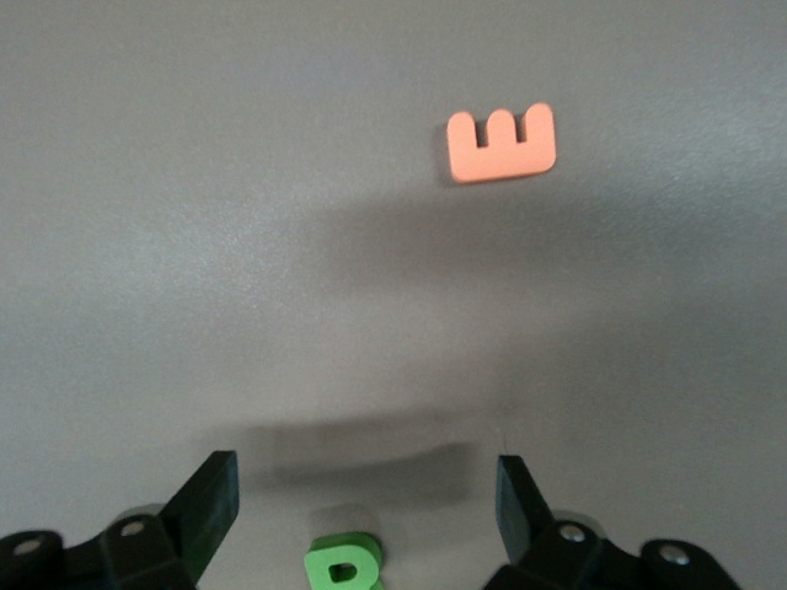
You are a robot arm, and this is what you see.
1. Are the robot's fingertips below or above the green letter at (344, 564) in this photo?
Above.
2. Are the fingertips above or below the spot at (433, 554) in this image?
Above.
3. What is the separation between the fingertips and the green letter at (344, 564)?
Approx. 3.4 centimetres.
